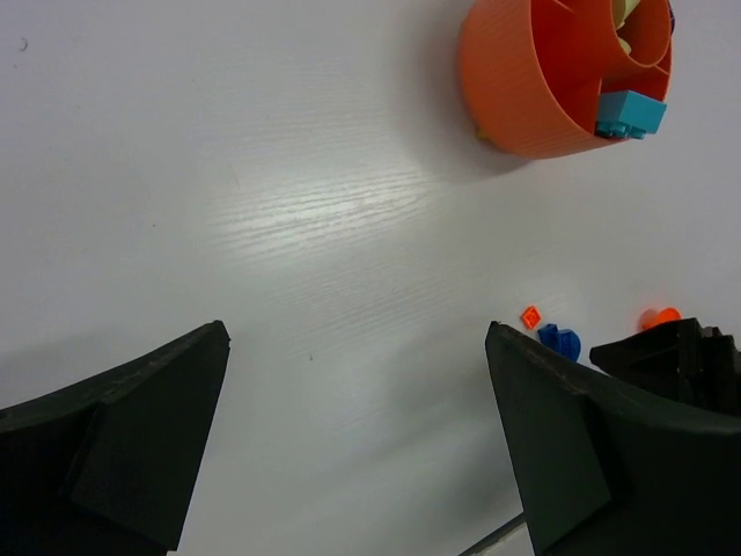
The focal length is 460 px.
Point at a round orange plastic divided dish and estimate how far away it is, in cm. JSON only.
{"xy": [544, 81], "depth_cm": 28.9}
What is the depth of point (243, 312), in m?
0.299
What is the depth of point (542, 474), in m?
0.102
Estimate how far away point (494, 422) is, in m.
0.397
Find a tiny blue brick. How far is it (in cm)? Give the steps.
Location: (631, 109)
Edges: (628, 135), (635, 92)
Span in pixels = √((635 − 628)² + (135 − 92)²) = 44 px
Real span ≈ 2.9 cm
Distance from the camera = focal length × real span ÷ span in pixels = 460 × 2.9 ÷ 44 = 30.3 cm
